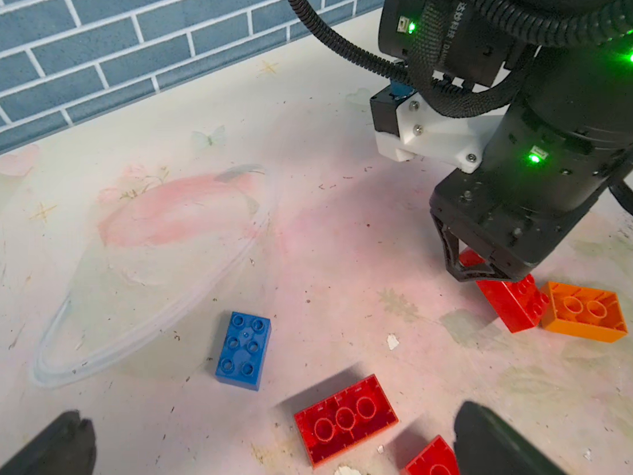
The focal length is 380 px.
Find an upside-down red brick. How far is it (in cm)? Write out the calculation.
Location: (347, 419)
Opposite edges: (302, 442), (387, 397)
Apparent size = √((387 − 302)² + (442 − 397)²) = 96 px
True size ≈ 6.4 cm
Distance from the camera = focal length × true size ÷ apparent size = 380 × 6.4 ÷ 96 = 25.3 cm
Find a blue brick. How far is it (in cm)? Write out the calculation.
Location: (243, 350)
Opposite edges: (222, 346), (264, 354)
Apparent size = √((264 − 222)² + (354 − 346)²) = 43 px
True size ≈ 3.3 cm
Distance from the camera = focal length × true size ÷ apparent size = 380 × 3.3 ÷ 43 = 29.2 cm
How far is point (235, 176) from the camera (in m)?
0.42
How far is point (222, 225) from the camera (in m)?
0.38
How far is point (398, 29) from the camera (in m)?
0.17
